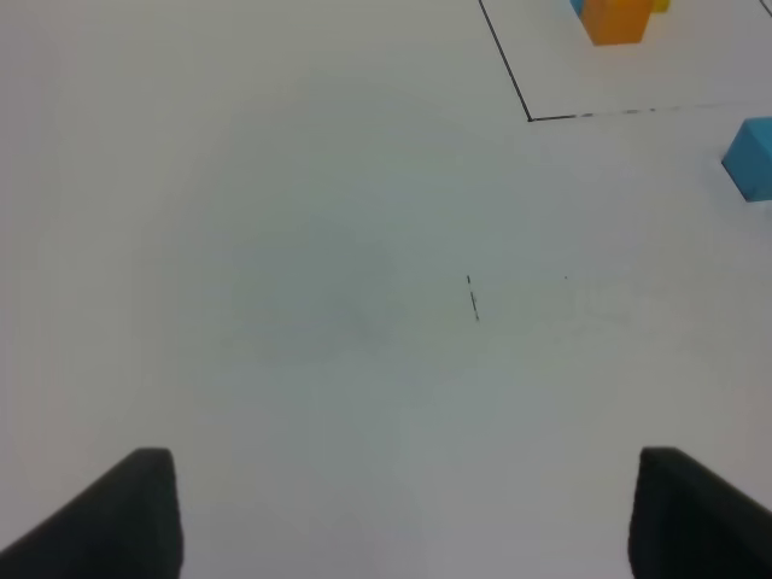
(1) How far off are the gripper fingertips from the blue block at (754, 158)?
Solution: About 44.1 cm from the blue block at (754, 158).
